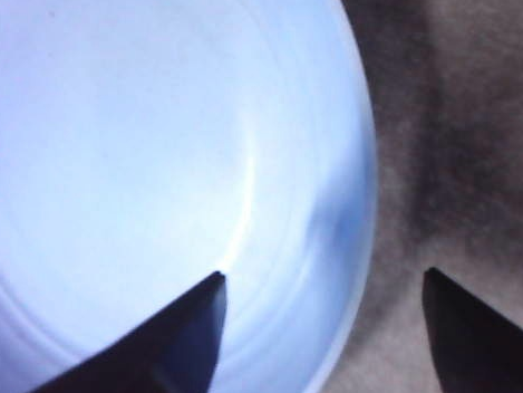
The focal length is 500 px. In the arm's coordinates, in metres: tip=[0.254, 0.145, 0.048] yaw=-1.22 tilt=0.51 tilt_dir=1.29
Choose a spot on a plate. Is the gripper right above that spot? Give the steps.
Plate: pixel (124, 122)
Where the gripper would land: (332, 281)
Gap right in the image ≈ -0.075 m
Gap up in the image ≈ 0.039 m
Image right, in the arm's axes = (cos(yaw), sin(yaw)) = (cos(-1.22), sin(-1.22)) = (0.344, -0.939)
Image up, in the arm's axes = (-sin(yaw), cos(yaw)) = (0.939, 0.344)
Move = gap right × image right + gap up × image up = -0.075 × (0.344, -0.939) + 0.039 × (0.939, 0.344) = (0.011, 0.084) m
New position = tip + move = (0.254, 0.145) + (0.011, 0.084) = (0.265, 0.229) m
Distance to move = √(0.011² + 0.084²) = 0.085 m
Lined up (within 0.02 m)? 0.085 ≥ 0.02, so no
